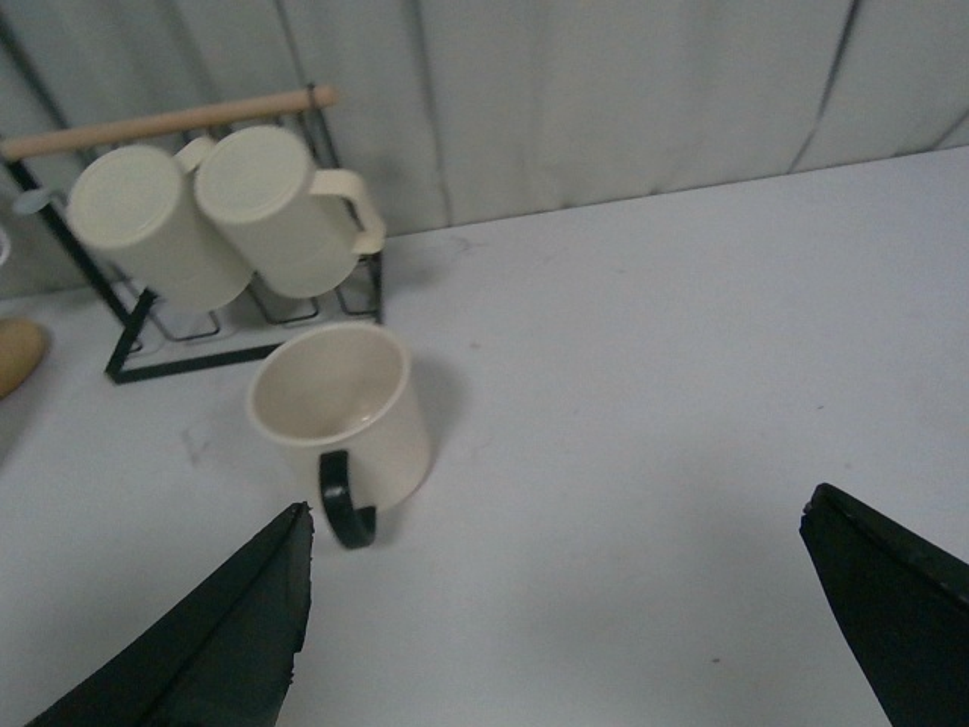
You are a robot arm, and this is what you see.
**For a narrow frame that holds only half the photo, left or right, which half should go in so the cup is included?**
left

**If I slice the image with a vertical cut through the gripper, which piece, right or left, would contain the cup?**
left

